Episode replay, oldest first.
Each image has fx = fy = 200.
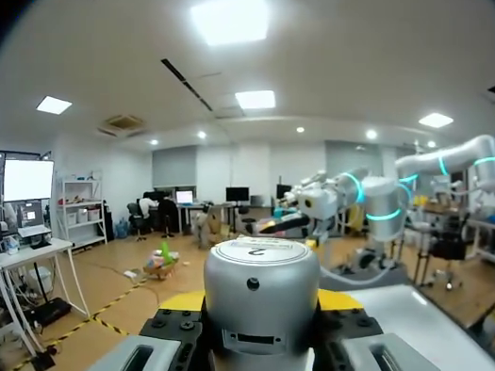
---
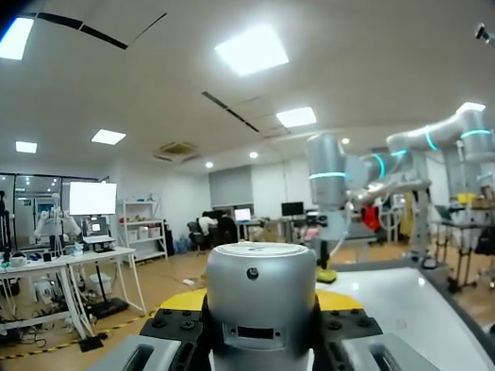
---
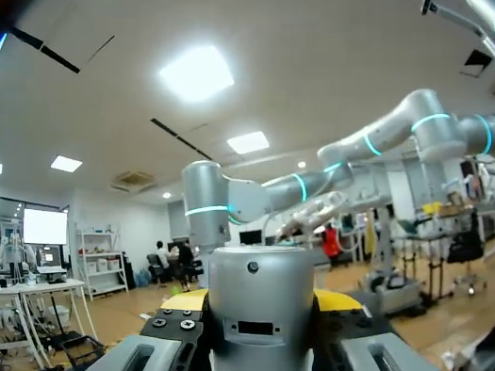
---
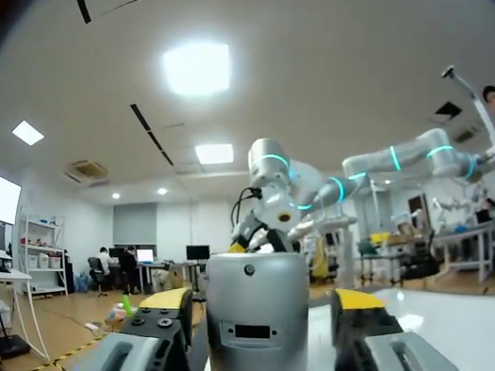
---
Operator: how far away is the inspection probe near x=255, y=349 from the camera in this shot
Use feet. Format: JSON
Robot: {"result_ft": 0.2}
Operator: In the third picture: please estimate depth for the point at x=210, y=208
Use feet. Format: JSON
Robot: {"result_ft": 1.4}
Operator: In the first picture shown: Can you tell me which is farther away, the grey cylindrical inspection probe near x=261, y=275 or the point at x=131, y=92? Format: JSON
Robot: {"result": "point at x=131, y=92"}
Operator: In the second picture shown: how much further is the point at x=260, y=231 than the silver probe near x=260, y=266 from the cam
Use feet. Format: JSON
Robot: {"result_ft": 12.4}
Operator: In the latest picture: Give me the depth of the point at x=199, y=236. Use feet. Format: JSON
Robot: {"result_ft": 15.2}
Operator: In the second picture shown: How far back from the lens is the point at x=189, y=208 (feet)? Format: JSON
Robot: {"result_ft": 18.5}
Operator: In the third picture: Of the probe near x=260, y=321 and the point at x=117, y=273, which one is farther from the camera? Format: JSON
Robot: {"result": "point at x=117, y=273"}
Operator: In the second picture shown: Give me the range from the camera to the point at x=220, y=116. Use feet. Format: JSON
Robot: {"result_ft": 10.4}
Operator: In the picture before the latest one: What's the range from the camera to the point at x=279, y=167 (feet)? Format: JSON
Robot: {"result_ft": 15.1}
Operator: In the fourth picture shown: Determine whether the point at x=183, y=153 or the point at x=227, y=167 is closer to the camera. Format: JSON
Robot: {"result": "point at x=183, y=153"}
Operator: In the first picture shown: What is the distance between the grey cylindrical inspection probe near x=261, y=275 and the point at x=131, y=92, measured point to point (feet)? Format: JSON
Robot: {"result_ft": 10.7}
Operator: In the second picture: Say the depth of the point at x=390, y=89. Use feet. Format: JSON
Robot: {"result_ft": 7.0}
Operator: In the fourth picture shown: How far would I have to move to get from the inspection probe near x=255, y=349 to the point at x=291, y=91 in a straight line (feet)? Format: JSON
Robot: {"result_ft": 8.0}
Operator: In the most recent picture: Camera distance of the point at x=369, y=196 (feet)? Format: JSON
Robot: {"result_ft": 14.7}
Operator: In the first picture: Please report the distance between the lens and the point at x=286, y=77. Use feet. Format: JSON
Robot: {"result_ft": 8.0}
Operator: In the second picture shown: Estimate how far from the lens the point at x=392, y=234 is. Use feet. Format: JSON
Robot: {"result_ft": 12.6}
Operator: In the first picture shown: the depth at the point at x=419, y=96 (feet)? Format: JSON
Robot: {"result_ft": 6.7}
